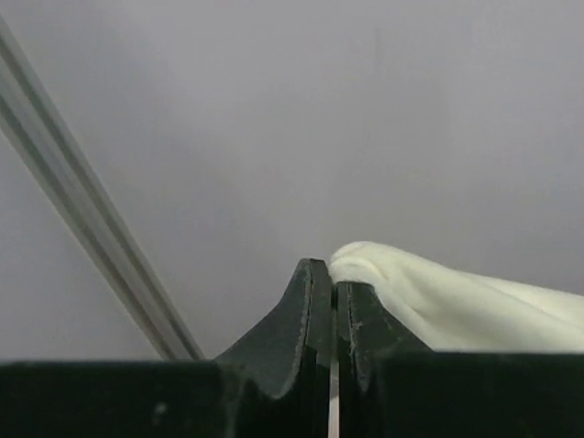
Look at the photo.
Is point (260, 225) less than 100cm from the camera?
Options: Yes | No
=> Yes
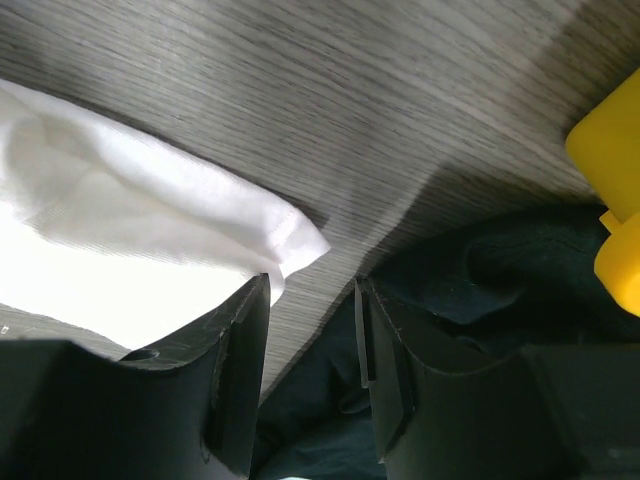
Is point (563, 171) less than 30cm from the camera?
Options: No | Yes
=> Yes
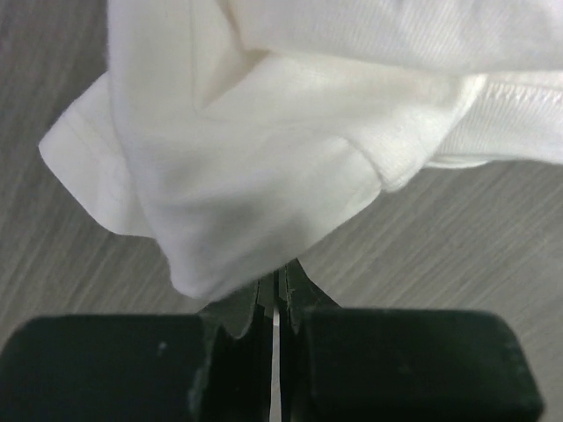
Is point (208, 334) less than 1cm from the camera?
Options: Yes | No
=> No
